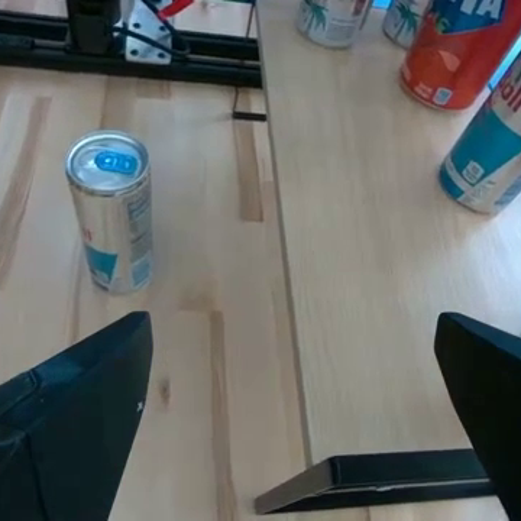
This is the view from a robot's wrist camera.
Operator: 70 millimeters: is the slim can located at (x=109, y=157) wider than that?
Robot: No.
